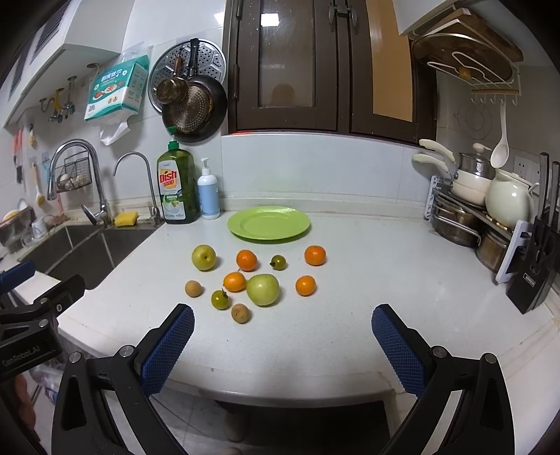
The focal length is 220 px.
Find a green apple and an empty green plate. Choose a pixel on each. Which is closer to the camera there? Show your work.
Green apple: pixel (263, 289), depth ≈ 30.3 cm
Empty green plate: pixel (268, 223), depth ≈ 59.3 cm
Comparison: 30.3 < 59.3
Closer to the camera: green apple
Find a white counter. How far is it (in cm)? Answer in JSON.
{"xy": [350, 273], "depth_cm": 39.8}
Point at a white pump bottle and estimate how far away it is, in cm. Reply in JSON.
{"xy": [208, 196], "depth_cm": 59.1}
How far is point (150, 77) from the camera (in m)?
0.472
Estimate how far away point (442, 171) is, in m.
0.589
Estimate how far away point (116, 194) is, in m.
0.691
